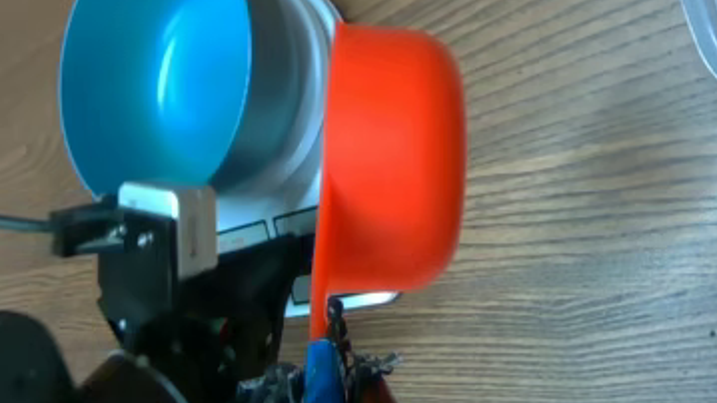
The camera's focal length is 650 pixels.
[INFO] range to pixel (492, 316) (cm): 34.7
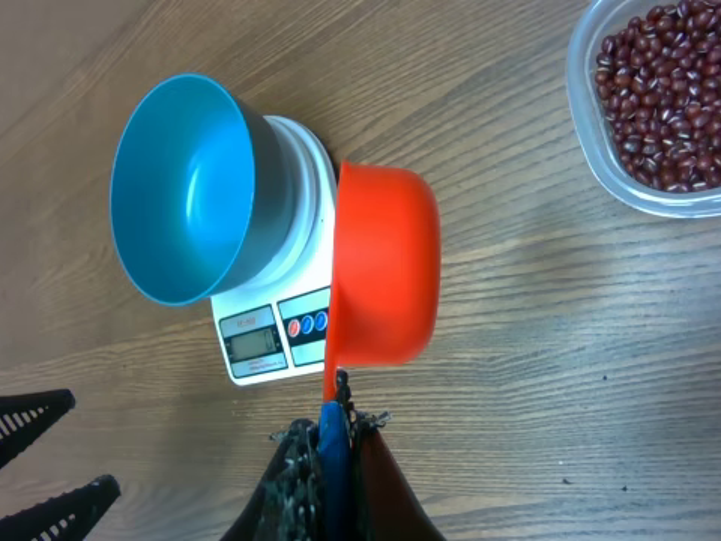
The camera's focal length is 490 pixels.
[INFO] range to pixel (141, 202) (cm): 40.4
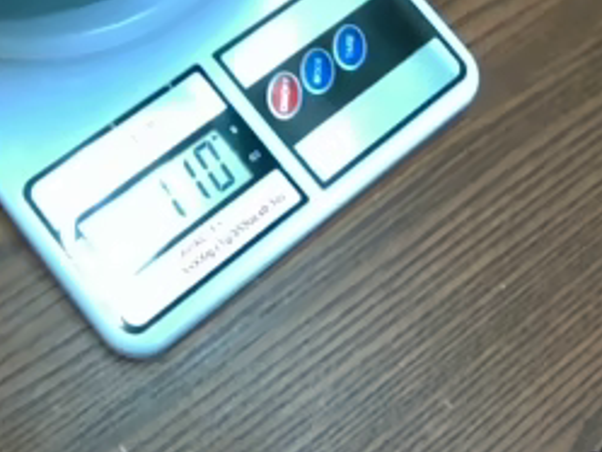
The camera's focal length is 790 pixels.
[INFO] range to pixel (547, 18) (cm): 29.4
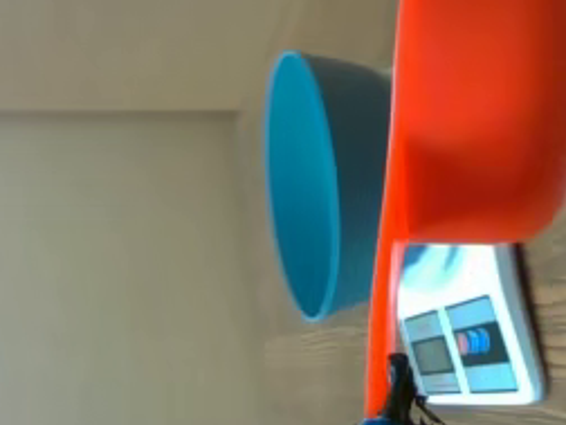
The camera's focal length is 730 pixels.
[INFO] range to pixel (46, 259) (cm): 115.8
